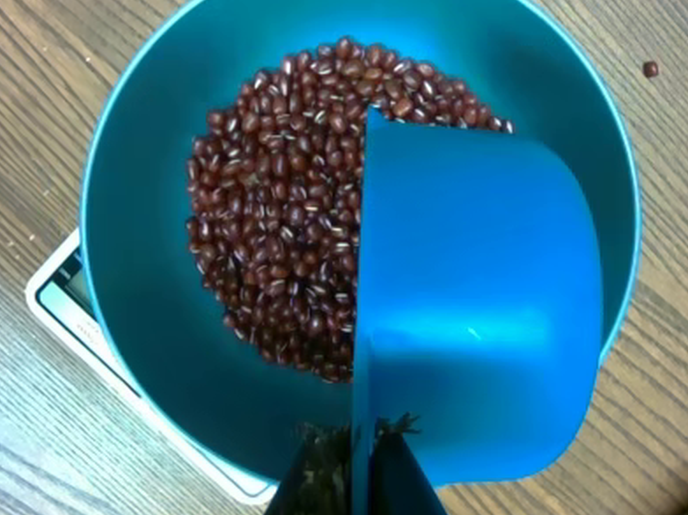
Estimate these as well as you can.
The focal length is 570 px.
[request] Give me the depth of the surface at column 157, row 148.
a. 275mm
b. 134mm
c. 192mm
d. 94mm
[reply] c
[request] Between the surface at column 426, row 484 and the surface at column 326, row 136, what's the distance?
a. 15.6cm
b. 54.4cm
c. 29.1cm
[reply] a
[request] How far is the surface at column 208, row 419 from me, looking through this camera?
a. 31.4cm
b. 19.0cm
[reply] b
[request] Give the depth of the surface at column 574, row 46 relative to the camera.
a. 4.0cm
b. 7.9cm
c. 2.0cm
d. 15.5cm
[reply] d
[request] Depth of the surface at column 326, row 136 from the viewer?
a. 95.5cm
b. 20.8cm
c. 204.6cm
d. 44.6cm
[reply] b
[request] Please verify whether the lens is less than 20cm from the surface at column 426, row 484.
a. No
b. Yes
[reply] b
